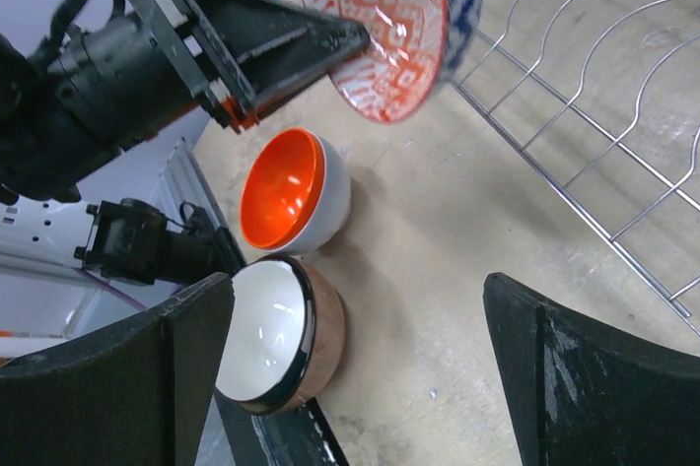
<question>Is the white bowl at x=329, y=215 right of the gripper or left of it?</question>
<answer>Left.</answer>
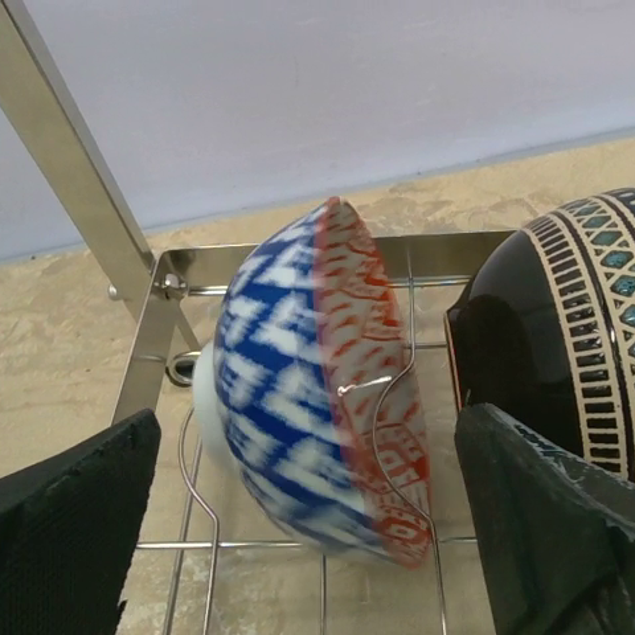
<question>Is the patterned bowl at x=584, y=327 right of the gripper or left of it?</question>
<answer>Right.</answer>
